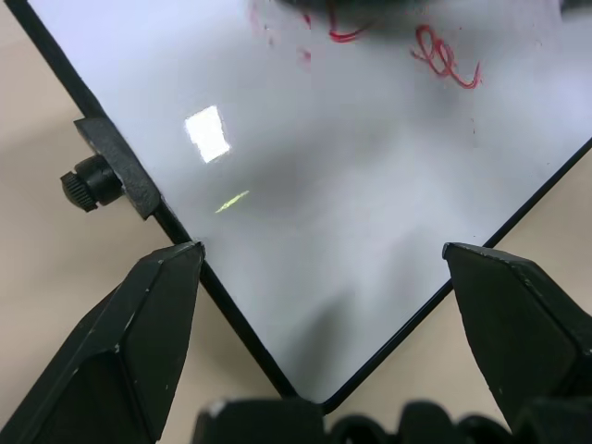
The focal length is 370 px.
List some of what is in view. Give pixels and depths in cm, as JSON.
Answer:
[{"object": "drawings", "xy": [444, 64], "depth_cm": 16.0}, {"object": "small black knob", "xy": [86, 180], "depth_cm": 9.4}]

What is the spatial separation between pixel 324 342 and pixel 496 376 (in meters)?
0.06

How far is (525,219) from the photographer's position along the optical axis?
0.570 feet

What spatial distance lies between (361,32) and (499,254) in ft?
0.34

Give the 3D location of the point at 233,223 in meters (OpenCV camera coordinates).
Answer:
(-0.020, 0.000, 0.116)

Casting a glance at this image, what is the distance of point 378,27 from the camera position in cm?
14.7

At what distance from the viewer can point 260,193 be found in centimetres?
12.1

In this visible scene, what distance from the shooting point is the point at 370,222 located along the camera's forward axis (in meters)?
0.14

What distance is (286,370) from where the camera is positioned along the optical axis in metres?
0.12

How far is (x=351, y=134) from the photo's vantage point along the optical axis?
138 millimetres

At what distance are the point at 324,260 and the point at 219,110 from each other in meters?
0.06

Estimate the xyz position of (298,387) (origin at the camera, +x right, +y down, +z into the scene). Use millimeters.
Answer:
(1, 54, 120)

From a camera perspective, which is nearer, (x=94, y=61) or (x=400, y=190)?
(x=94, y=61)

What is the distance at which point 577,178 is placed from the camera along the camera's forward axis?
0.19m

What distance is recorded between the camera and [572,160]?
19.1 centimetres

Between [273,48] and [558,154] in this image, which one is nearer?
[273,48]

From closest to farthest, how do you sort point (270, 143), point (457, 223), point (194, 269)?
point (194, 269)
point (270, 143)
point (457, 223)

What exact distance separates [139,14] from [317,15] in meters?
0.06
